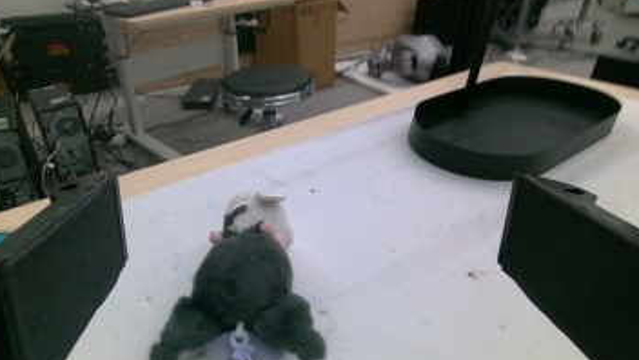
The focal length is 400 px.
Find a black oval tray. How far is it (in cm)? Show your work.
Pixel: (503, 128)
Edges: (411, 128), (610, 128)
Size in pixels = 610 − 411 = 199 px
Actual size ≈ 23.5 cm
Depth = focal length × actual size / size in pixels = 400 × 23.5 / 199 = 47.2 cm
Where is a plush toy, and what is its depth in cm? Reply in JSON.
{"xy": [242, 317], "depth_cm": 22.1}
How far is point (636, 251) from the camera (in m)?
0.06
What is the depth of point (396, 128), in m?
0.51
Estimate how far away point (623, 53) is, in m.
1.86
